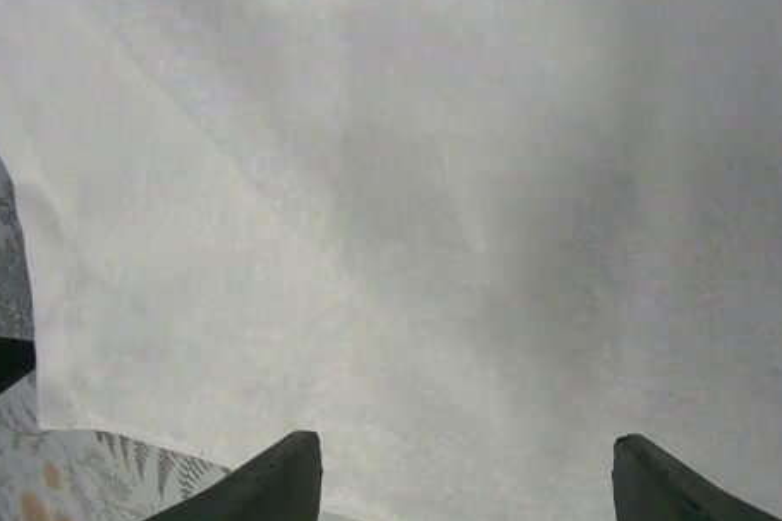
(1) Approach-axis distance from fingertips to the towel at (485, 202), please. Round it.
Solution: 10 centimetres
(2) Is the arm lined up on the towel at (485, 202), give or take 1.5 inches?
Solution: yes
